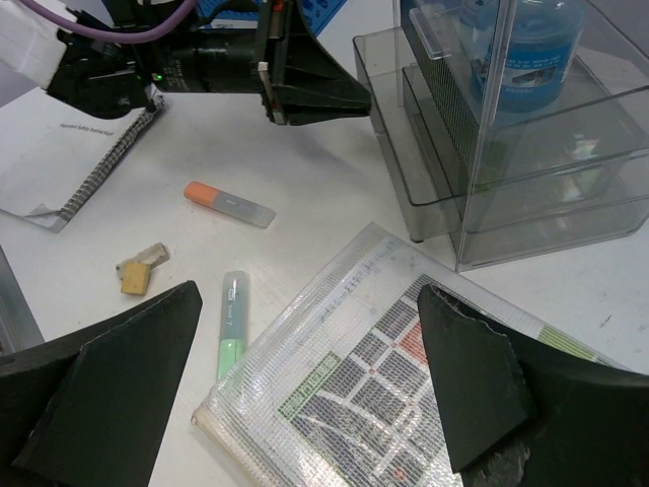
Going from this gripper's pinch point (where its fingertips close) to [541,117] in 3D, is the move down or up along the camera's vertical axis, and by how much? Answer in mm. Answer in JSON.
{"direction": "up", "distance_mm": 96}

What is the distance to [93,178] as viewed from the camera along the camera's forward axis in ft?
1.70

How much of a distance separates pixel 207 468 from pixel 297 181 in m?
0.30

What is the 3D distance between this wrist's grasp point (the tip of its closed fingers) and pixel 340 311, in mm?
206

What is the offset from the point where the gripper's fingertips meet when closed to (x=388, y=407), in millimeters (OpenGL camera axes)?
(54, -101, -147)

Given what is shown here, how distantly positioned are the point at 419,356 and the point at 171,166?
39.5 cm

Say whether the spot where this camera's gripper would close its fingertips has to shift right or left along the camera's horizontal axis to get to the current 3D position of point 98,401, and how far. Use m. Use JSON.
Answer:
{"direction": "left", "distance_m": 0.043}

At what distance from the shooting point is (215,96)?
59.3 cm

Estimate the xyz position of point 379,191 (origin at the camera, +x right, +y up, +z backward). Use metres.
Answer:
(0.059, 0.063, -0.430)

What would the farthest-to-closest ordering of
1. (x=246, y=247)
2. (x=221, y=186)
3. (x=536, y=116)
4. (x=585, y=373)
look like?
(x=221, y=186) → (x=246, y=247) → (x=536, y=116) → (x=585, y=373)

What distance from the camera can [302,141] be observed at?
499mm

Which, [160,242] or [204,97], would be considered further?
[204,97]

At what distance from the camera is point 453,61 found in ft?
0.92

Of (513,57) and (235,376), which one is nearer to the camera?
(513,57)

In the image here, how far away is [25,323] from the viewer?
423mm

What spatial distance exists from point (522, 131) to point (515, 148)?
13mm

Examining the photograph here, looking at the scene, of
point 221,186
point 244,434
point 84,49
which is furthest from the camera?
point 221,186

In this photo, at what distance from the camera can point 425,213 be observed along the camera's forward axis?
33.7 cm

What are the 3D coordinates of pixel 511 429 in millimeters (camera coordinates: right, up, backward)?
(37, -35, -77)

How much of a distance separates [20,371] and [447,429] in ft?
0.35

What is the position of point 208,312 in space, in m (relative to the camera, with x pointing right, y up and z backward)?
(-0.113, -0.061, -0.384)

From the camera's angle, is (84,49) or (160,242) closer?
(84,49)

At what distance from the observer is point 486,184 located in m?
0.27

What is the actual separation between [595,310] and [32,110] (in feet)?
2.81

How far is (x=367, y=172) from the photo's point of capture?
0.45 metres

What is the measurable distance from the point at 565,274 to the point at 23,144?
2.499ft

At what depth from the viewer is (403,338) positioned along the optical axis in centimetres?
32.3
